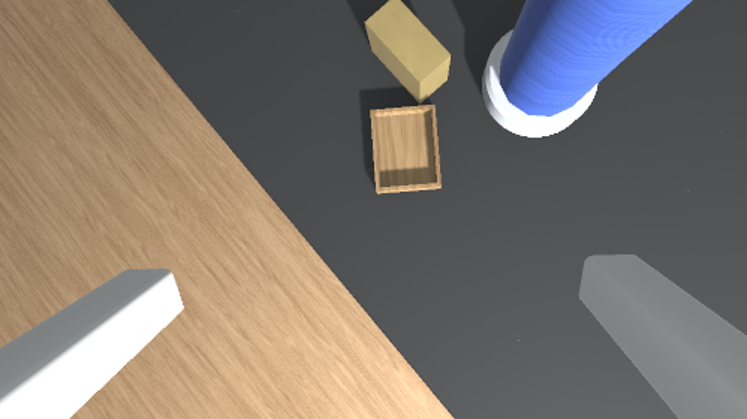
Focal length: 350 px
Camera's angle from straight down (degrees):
10
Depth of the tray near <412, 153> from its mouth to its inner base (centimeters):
0.8
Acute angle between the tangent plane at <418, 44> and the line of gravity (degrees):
90
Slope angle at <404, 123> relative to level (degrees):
1
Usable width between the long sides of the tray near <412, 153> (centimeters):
4.8
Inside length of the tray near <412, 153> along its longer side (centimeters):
6.3
